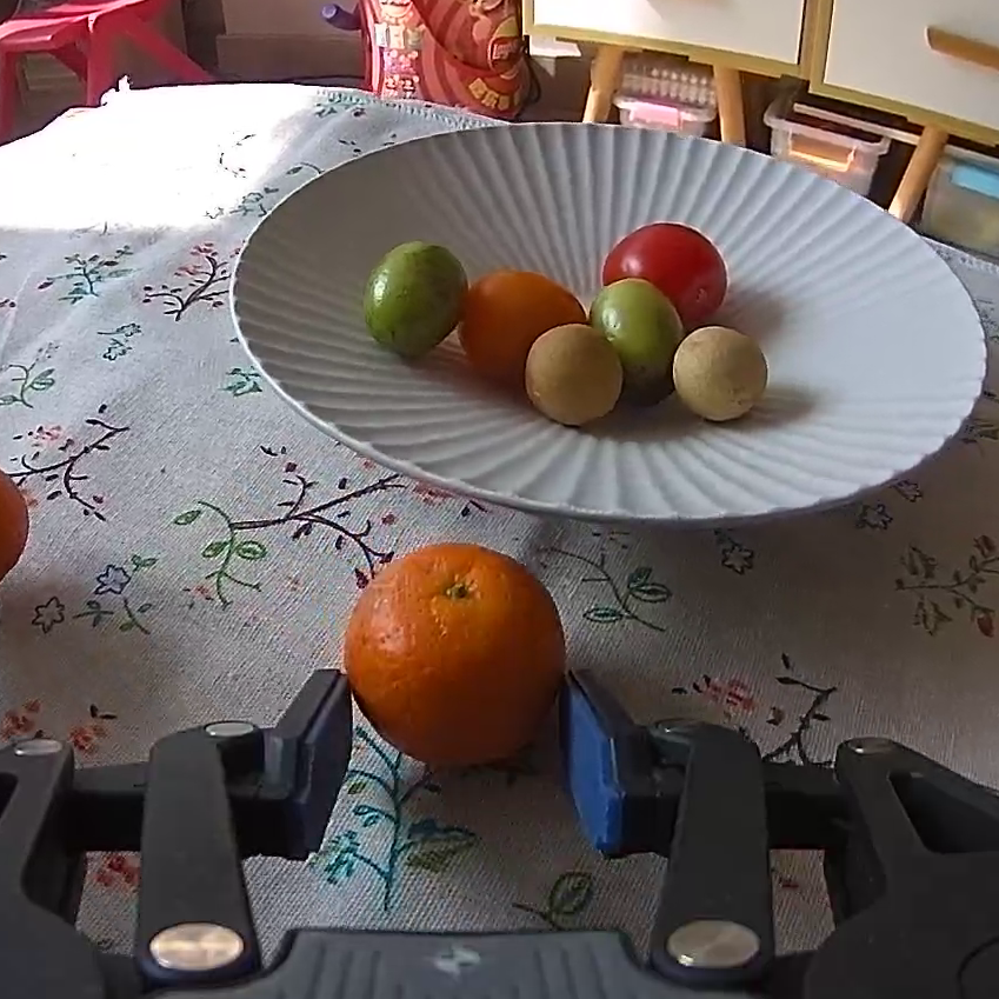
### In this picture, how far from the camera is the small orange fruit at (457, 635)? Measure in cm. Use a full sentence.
The depth of the small orange fruit at (457, 635) is 13 centimeters.

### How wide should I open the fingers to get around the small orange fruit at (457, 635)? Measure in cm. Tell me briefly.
The small orange fruit at (457, 635) measures 4 centimeters across.

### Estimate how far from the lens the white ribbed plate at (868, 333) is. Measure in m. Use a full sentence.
Seen from the camera, the white ribbed plate at (868, 333) lies at a depth of 0.23 meters.

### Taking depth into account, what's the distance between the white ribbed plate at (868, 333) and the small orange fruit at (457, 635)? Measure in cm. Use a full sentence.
The estimated distance from the small orange fruit at (457, 635) to the white ribbed plate at (868, 333) is 17 centimeters.

